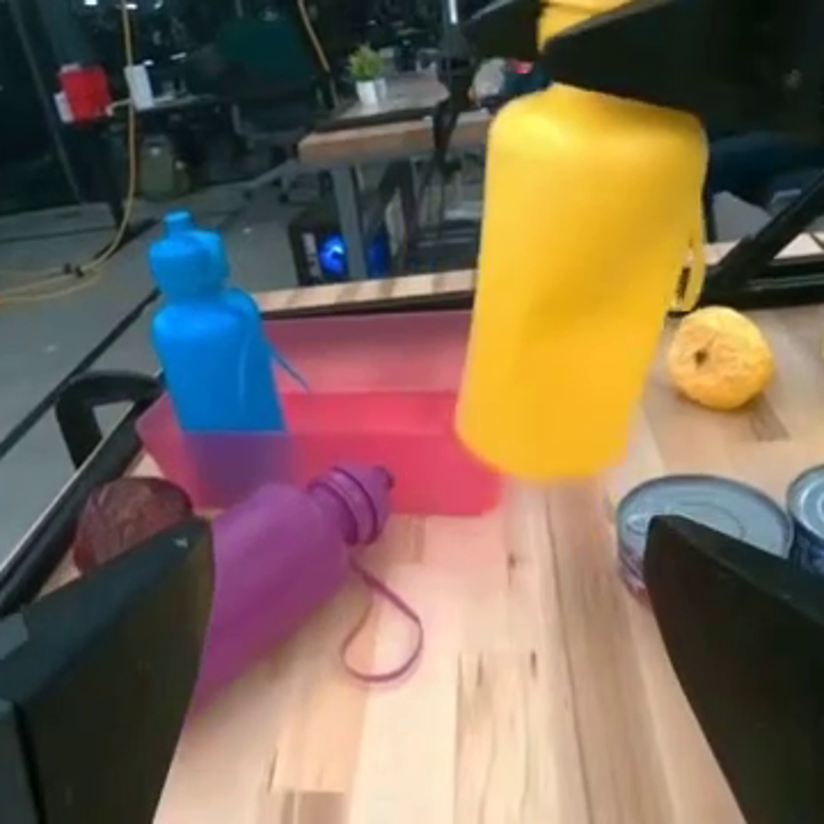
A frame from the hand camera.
**Question:** If the gripper always grabs whichever remaining object is closest to the camera, would it grab the purple bottle near column 291, row 534 later than the yellow bottle near column 596, row 156?
**Answer:** yes

**Question:** If the arm carries something sideways from the yellow bottle near column 596, row 156 to the purple bottle near column 291, row 534, which direction does it move across the picture, left or right?
**Answer:** left

**Question:** To drag a selection box from the center of the yellow bottle near column 596, row 156 to the center of the purple bottle near column 291, row 534 in top-origin pixel coordinates, would the y displacement be positive or negative?
**Answer:** positive

**Question:** For an arm entering from the left edge of the camera's view, which of the yellow fruit near column 719, row 355 or the purple bottle near column 291, row 534 is first in line?
**Answer:** the purple bottle

**Question:** If fog creeps into the image from the top edge, which of the yellow fruit near column 719, row 355 or the purple bottle near column 291, row 534 is swallowed first?
**Answer:** the yellow fruit

